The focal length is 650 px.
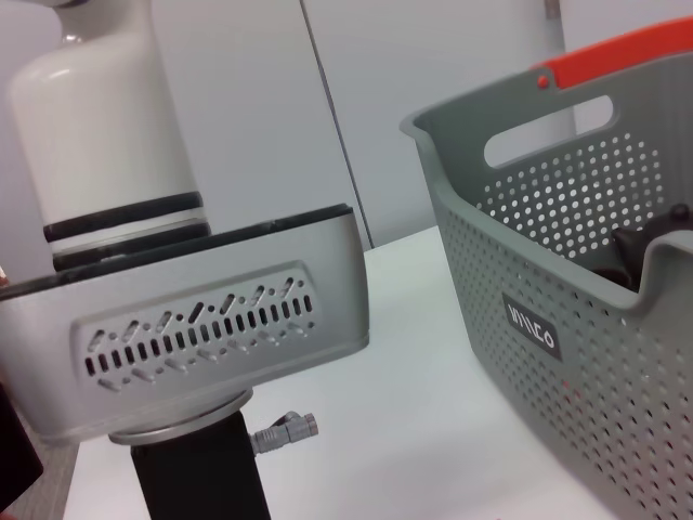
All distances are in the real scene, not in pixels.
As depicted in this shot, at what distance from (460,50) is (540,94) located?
0.27 metres

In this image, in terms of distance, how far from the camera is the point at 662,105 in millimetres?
514

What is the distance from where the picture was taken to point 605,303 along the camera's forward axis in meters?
0.26

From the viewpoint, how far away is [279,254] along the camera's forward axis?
19.4 centimetres

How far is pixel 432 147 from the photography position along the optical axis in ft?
1.31

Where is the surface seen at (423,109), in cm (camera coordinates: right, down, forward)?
(5.0, -11.0, 46.9)

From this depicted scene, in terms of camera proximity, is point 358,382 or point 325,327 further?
point 358,382

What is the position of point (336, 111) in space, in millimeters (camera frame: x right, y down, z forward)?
(-19, -170, 731)

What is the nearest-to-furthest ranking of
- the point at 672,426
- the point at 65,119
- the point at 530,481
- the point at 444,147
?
the point at 65,119, the point at 672,426, the point at 530,481, the point at 444,147

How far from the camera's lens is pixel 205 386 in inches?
7.73

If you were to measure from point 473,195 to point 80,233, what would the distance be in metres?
0.35

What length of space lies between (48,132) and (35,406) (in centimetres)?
7.8

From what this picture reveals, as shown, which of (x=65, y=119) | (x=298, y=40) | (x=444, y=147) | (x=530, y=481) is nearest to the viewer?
(x=65, y=119)

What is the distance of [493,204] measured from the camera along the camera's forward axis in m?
0.51

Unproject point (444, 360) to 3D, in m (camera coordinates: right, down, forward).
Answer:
(0.073, 0.077, 0.523)

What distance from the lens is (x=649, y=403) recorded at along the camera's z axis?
268 millimetres

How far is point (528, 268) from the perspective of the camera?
0.32 m

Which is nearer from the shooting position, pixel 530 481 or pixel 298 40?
pixel 530 481

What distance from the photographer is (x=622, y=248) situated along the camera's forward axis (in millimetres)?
530

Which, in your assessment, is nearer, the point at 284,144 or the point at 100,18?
the point at 100,18

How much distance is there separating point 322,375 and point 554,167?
0.25 m

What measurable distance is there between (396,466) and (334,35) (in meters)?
0.46

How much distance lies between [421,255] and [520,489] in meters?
0.35
